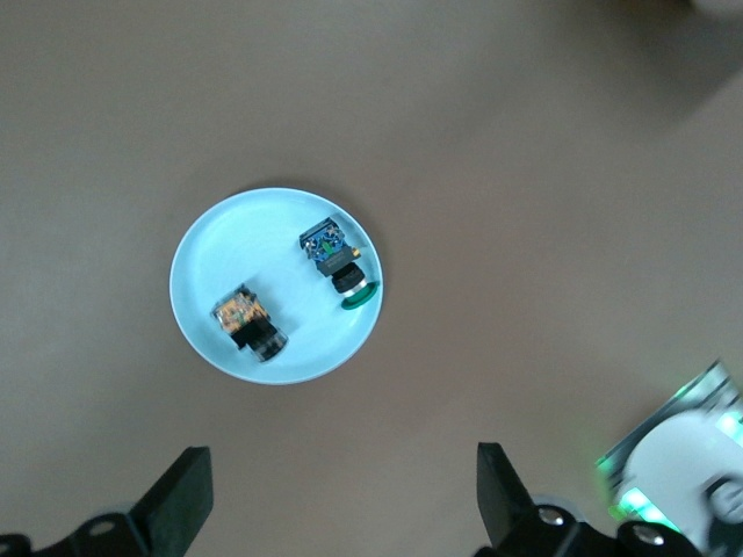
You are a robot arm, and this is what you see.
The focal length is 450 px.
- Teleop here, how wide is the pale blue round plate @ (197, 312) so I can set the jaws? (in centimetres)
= 18.3
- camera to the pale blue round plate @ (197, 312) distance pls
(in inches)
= 15.9
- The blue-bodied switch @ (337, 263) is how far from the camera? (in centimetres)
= 38.7
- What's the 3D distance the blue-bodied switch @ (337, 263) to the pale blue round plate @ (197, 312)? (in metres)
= 0.135
